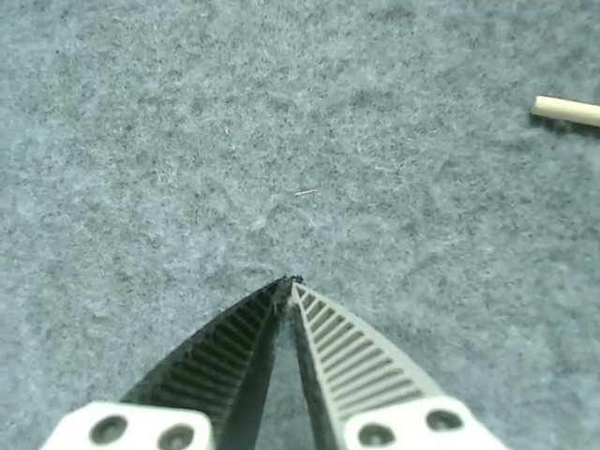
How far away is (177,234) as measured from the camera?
147 mm

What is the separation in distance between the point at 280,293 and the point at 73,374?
0.273 ft

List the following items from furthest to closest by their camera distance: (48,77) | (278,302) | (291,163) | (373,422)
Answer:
1. (48,77)
2. (291,163)
3. (278,302)
4. (373,422)

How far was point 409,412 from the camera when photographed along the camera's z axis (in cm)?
7.5

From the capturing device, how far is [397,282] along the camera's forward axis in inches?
5.23

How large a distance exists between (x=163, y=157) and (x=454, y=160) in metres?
0.10

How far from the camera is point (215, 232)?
0.14 meters

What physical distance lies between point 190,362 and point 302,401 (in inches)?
2.03

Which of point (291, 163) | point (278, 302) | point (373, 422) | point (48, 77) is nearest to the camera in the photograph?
point (373, 422)

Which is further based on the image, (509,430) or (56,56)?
(56,56)

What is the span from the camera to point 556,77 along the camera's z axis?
132 millimetres

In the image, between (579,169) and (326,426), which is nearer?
(326,426)

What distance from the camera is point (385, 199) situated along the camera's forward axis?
0.447 feet

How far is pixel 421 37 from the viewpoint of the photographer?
140mm

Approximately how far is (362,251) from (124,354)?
8.9 cm

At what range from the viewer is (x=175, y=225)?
14.7 cm

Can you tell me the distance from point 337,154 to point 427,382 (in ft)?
0.26

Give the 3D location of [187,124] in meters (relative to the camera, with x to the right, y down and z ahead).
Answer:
(-0.040, -0.036, 0.151)

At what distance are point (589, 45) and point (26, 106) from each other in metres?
0.20

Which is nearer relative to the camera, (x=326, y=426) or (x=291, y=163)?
(x=326, y=426)

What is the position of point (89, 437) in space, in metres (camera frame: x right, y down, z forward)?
(-0.035, 0.035, 0.071)

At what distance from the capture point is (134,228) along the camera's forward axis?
0.492 feet

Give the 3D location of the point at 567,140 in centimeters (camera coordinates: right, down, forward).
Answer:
(8.2, -2.6, 12.9)
